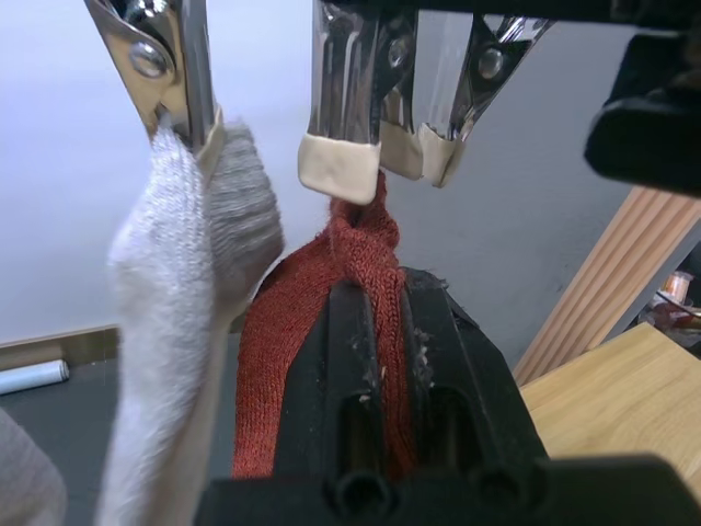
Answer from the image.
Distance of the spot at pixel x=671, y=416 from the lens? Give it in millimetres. The camera is separated from the spot at pixel x=671, y=416 by 306mm.
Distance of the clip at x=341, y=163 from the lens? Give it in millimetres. The camera is separated from the clip at x=341, y=163 by 104mm.
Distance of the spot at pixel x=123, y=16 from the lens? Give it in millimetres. The camera is separated from the spot at pixel x=123, y=16 by 80mm.
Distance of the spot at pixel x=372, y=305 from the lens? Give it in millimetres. The camera is separated from the spot at pixel x=372, y=305 by 81mm.
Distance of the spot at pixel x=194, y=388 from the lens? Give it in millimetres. The camera is separated from the spot at pixel x=194, y=388 by 95mm.
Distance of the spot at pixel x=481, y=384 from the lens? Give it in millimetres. The camera is separated from the spot at pixel x=481, y=384 by 65mm.
